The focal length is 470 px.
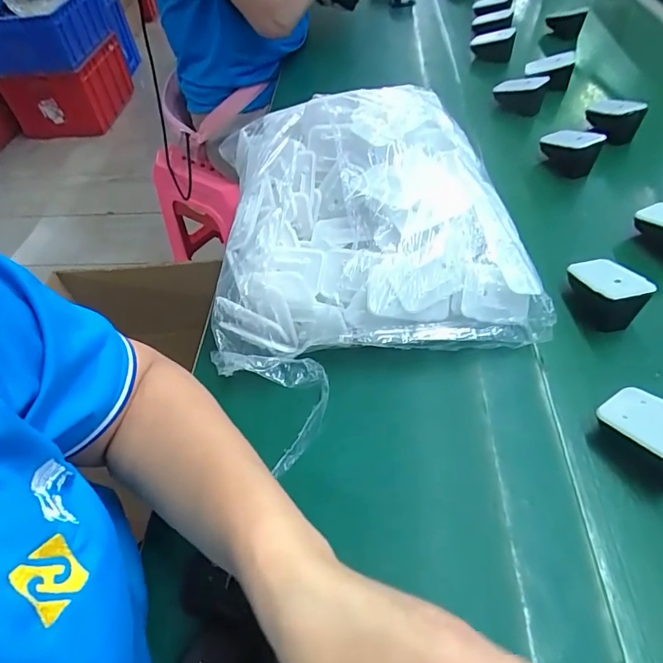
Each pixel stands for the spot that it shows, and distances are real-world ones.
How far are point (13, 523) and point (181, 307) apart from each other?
0.586 meters

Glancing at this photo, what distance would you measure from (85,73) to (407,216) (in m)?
2.312

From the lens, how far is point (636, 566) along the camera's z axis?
30.2 centimetres

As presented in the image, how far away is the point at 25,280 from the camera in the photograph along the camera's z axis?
23.7 centimetres

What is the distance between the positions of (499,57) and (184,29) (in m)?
0.557

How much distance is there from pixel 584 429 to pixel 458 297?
0.468ft

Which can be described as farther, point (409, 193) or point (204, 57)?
point (204, 57)

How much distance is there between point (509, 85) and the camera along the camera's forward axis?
27.09 inches

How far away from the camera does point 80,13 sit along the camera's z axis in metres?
2.063

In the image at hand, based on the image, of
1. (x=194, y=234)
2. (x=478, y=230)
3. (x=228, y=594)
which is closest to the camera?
(x=228, y=594)

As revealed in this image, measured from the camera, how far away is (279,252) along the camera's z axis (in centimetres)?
41.4

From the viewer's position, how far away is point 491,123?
0.754m

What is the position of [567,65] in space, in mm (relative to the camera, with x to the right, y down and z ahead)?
(357, -402, 711)

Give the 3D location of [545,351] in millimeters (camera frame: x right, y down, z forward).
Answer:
(187, 18, 412)

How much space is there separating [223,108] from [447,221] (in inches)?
26.15

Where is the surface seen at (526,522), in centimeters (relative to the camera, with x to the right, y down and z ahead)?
(12.9, 12.6, 31.0)

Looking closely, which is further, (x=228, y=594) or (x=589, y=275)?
(x=589, y=275)

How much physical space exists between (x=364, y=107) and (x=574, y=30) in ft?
2.341

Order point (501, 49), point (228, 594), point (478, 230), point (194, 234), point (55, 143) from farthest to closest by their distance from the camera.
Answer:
point (55, 143)
point (194, 234)
point (501, 49)
point (478, 230)
point (228, 594)

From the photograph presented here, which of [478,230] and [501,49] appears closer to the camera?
[478,230]

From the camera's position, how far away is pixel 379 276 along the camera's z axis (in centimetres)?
37.8

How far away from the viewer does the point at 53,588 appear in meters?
0.169

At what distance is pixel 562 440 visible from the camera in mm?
361
